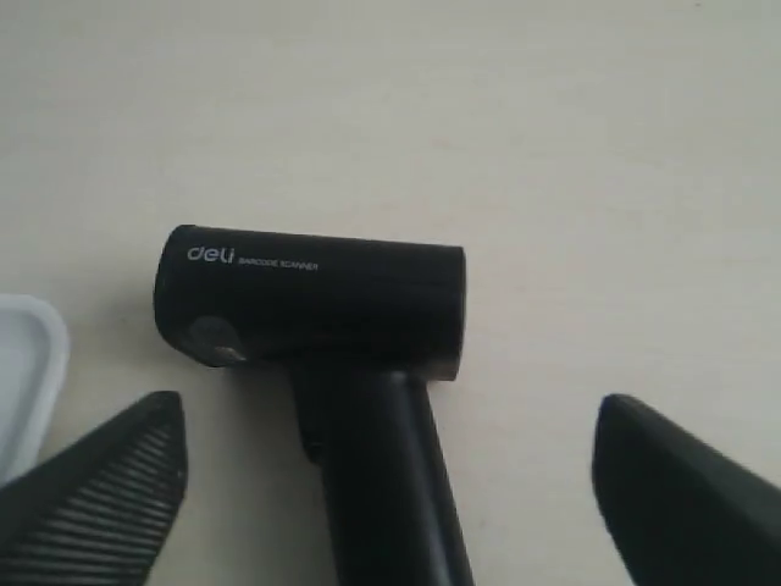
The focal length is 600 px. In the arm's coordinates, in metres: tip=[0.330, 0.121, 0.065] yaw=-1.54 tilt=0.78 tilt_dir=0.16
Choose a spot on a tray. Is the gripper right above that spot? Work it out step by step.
Tray: pixel (25, 365)
Spot straight below the gripper: (414, 467)
Offset right in the image ≈ -0.161 m
Offset up in the image ≈ 0.044 m
Image right, in the arm's axes = (cos(yaw), sin(yaw)) = (cos(-1.54), sin(-1.54)) = (0.031, -1.000)
Image up, in the arm's axes = (-sin(yaw), cos(yaw)) = (1.000, 0.031)
Move = offset right · image right + offset up · image up = -0.161 · (0.031, -1.000) + 0.044 · (1.000, 0.031) = (0.039, 0.162) m
New position = tip + move = (0.330, 0.121) + (0.039, 0.162) = (0.369, 0.283) m
Distance to move = √(0.039² + 0.162²) = 0.167 m
Lined up (within 0.02 m)? 0.167 ≥ 0.02, so no
